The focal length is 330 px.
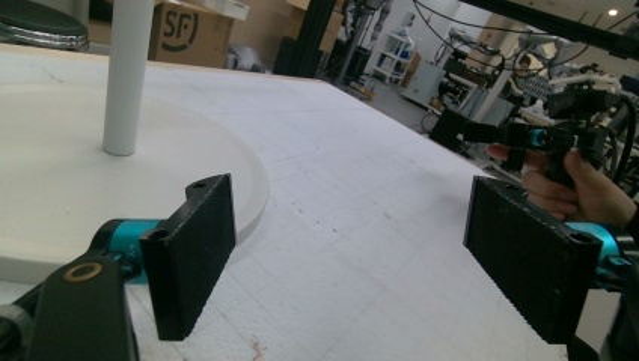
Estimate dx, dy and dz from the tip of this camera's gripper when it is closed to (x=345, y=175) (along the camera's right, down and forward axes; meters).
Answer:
(0.020, -0.012, 0.248)

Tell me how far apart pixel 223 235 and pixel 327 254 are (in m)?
0.138

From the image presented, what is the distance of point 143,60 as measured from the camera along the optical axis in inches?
7.56

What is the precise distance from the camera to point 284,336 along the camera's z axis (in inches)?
6.16

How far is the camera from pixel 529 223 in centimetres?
7.7

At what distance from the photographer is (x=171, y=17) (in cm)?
155.1

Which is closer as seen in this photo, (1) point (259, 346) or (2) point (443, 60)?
(1) point (259, 346)

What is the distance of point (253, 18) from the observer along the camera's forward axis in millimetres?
2764

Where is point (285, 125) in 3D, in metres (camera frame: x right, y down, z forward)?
(-0.043, -0.071, 0.430)

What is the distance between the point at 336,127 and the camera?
0.518 metres

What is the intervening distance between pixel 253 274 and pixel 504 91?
155.74 inches

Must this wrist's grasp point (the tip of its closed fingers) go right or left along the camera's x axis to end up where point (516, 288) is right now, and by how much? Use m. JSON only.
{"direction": "right", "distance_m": 0.039}

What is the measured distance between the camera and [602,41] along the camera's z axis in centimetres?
88.5

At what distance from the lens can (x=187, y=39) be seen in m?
1.698

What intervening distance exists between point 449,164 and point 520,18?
721 mm

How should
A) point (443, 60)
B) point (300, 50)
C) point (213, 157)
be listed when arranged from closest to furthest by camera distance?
point (213, 157), point (300, 50), point (443, 60)

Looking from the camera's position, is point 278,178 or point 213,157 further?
point 278,178

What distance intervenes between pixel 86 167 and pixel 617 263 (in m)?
0.236

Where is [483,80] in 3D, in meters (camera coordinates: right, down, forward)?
(2.315, -1.398, 4.553)

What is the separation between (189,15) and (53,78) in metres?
1.588

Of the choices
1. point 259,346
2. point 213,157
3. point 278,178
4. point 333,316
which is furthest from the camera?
point 278,178

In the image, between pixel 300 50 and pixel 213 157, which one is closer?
pixel 213 157

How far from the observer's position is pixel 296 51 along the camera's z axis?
58.77 inches

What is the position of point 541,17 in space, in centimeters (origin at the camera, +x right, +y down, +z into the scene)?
(65.6, -47.8, 94.8)

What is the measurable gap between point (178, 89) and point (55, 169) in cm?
23.3

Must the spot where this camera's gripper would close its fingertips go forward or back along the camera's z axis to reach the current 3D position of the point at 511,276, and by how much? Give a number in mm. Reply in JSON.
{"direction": "back", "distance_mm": 29}

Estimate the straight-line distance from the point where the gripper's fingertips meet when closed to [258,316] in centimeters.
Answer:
8.7
